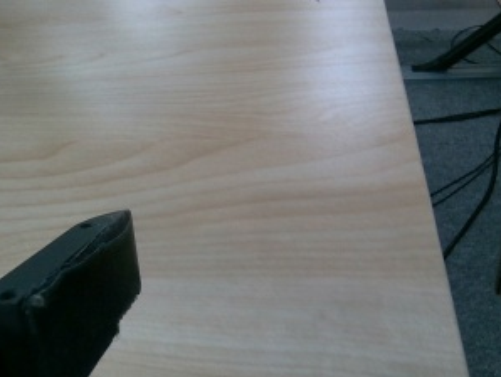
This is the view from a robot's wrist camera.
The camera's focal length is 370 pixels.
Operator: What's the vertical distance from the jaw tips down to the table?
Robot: 0.046 m.
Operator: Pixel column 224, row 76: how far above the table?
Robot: 0.000 m.
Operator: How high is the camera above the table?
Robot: 0.140 m.
